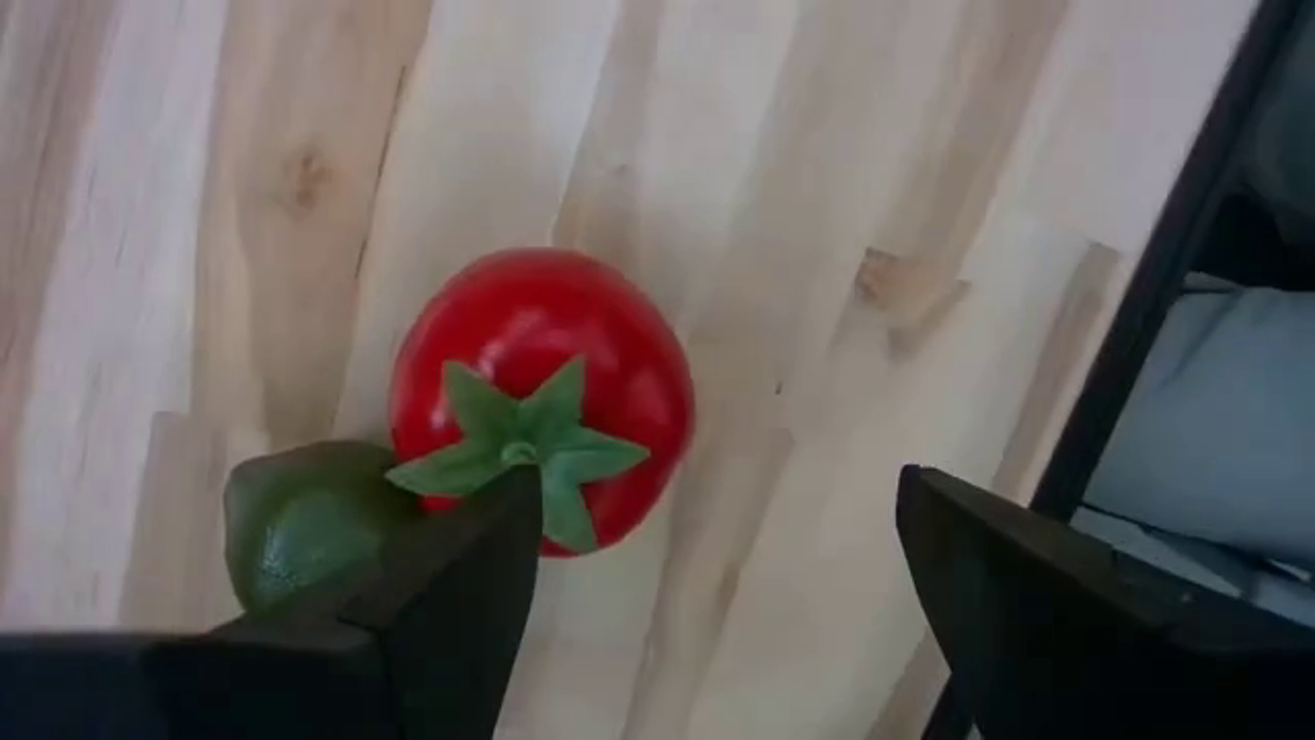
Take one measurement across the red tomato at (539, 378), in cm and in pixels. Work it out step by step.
True size ~ 6.5 cm
Edge pixels: (415, 324), (688, 443)
Apparent size = sqrt((688 - 415)**2 + (443 - 324)**2) = 298 px
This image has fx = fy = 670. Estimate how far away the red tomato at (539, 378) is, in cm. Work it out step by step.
Depth = focal length * true size / apparent size = 670 * 6.5 / 298 = 14.6 cm
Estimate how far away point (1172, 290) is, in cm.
22.2
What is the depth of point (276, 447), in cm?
18.2
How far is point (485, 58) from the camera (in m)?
0.167
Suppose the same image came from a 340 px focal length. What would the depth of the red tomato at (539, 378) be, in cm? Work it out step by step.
Depth = focal length * true size / apparent size = 340 * 6.5 / 298 = 7.4 cm
